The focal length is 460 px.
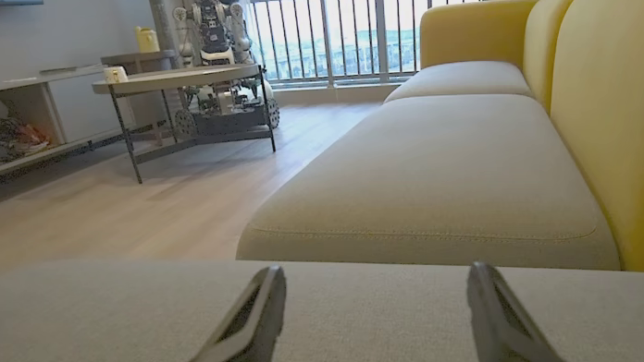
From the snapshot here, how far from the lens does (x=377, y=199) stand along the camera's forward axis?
27.69 inches

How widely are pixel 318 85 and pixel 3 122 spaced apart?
8.162 feet

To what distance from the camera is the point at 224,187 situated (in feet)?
6.866

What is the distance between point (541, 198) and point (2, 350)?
2.159 ft

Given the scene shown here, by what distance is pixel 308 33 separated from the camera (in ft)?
14.094

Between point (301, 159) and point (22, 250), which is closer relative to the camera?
point (22, 250)

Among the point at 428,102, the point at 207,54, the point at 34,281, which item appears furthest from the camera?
the point at 207,54

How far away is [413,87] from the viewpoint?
6.349 ft

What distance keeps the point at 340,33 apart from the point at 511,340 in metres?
4.327

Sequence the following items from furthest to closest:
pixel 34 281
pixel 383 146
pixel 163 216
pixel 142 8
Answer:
pixel 142 8, pixel 163 216, pixel 383 146, pixel 34 281

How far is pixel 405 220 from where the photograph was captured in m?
0.651

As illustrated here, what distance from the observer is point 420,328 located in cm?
34.0

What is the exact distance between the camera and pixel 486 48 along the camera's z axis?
8.918 ft

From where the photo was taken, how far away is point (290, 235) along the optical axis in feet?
2.282

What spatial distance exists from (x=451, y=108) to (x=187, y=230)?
98.9 cm

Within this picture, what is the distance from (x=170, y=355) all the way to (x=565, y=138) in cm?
104.1

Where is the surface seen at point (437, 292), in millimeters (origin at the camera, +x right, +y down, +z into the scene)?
(103, 100, 396)

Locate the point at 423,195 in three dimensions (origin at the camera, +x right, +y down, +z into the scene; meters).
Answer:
(0.155, 0.022, 0.694)

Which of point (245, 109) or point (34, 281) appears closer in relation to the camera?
point (34, 281)

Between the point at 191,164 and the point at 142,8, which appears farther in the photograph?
the point at 142,8

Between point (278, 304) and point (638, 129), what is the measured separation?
0.643 m

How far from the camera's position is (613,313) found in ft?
1.078

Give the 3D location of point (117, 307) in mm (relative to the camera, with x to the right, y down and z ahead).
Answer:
(-194, 122, 443)
